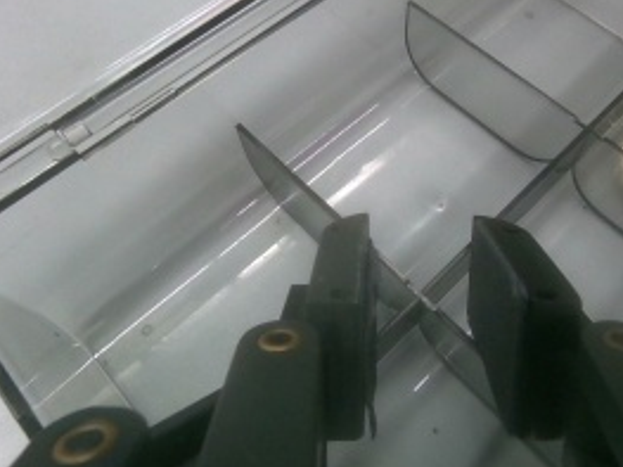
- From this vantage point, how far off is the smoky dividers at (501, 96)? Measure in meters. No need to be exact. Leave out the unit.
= 0.13
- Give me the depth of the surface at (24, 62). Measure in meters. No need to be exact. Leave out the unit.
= 0.17
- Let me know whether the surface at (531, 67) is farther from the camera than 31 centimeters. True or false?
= False.
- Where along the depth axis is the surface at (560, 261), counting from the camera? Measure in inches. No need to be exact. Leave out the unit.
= 5
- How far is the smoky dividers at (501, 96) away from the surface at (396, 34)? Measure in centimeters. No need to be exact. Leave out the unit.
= 5
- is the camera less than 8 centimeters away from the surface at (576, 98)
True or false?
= False.
